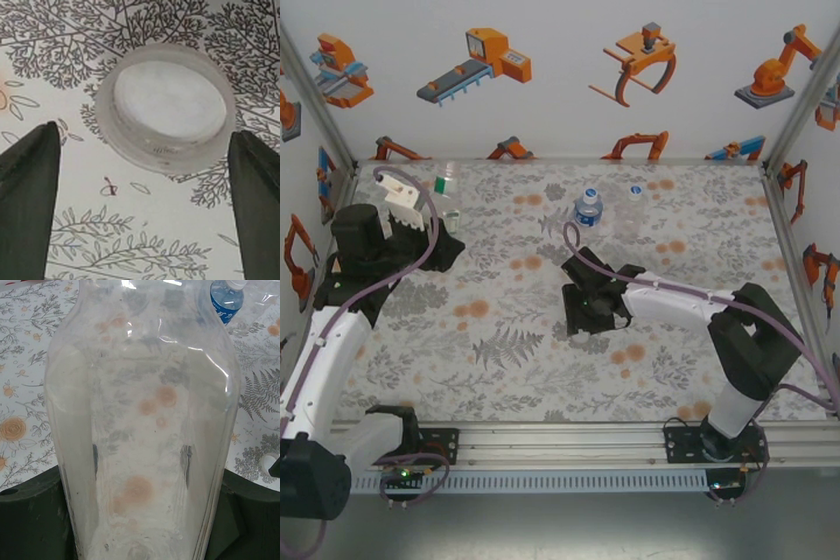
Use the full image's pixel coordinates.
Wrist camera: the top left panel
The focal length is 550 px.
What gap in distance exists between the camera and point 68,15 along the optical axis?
0.521 feet

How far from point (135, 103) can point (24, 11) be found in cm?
4.4

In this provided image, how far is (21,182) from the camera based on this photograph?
0.106 m

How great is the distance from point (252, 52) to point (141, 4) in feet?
0.112

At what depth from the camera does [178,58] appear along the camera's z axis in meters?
0.159

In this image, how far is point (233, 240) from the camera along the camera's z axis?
7.85 inches

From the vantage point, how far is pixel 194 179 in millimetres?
186

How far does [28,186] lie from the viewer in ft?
0.364

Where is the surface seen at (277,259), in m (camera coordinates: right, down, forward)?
(0.023, 0.020, 0.094)

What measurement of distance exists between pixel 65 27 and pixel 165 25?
3.1 centimetres

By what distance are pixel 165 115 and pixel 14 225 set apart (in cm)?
8.1

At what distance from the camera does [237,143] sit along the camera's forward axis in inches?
5.14

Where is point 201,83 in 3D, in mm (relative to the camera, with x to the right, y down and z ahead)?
(18, -17, 162)

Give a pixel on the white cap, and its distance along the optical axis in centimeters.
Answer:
[162, 110], 17.1 centimeters

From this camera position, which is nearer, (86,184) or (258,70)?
(258,70)

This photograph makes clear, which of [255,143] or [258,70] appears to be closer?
[255,143]

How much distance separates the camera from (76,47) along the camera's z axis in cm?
16.5
